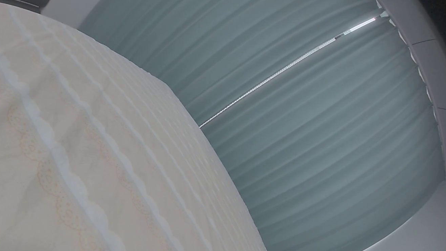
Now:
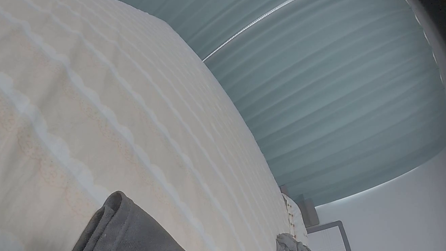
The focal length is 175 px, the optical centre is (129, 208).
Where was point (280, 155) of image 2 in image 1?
[274, 223]
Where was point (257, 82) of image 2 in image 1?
[254, 150]
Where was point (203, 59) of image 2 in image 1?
[201, 125]
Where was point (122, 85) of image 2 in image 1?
[67, 192]
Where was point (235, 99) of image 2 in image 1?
[231, 167]
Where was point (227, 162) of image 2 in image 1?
out of view
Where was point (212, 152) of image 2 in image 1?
out of view
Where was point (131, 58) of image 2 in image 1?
[105, 130]
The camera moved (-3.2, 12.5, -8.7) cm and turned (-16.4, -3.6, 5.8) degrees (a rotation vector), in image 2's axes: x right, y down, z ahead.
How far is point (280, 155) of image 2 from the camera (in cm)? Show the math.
In image 1: (274, 223)
Lens distortion: too large to triangulate
Depth by eye ≈ 107.3 cm
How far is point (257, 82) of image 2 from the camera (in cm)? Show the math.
In image 1: (254, 150)
Lens distortion: too large to triangulate
Depth by eye ≈ 84.6 cm
